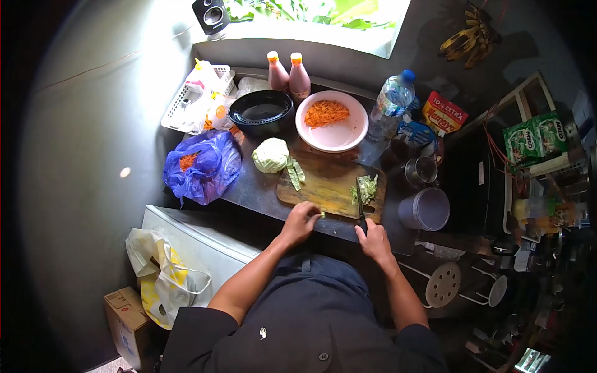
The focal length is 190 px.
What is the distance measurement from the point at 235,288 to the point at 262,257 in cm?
11.2

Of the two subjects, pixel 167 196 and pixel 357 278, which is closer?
pixel 357 278

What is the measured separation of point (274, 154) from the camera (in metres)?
0.568

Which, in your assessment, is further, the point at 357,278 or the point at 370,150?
the point at 370,150

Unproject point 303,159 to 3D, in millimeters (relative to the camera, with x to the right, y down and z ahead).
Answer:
(-22, -96, 626)

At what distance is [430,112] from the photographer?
0.458m

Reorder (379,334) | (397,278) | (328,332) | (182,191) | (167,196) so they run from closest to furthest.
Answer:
(328,332) → (379,334) → (397,278) → (182,191) → (167,196)

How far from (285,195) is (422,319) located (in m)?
0.544

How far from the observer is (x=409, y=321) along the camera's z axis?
1.103ft

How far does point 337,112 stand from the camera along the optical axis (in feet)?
2.049

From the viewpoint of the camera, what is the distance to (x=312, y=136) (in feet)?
2.073

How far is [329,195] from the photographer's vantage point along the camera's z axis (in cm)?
60.0

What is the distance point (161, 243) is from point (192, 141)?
36.1 centimetres

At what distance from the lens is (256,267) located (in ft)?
1.342

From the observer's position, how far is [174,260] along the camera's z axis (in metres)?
0.471

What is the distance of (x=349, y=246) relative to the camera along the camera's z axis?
91.4 centimetres

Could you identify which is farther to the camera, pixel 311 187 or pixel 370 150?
pixel 370 150

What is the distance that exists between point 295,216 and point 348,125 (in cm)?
37.8

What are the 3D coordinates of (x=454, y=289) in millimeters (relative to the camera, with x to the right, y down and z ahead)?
(941, 660, 849)

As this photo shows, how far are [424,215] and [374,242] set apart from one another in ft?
0.518

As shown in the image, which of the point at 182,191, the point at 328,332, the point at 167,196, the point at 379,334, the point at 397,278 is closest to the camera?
the point at 328,332

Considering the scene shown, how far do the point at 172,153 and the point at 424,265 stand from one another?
6.350ft

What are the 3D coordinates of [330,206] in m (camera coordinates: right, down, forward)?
(0.064, 0.055, 0.594)
